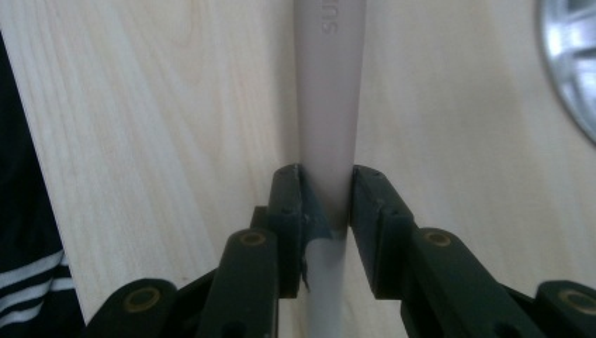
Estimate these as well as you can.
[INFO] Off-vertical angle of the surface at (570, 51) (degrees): 88 degrees
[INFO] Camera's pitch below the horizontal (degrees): 86 degrees
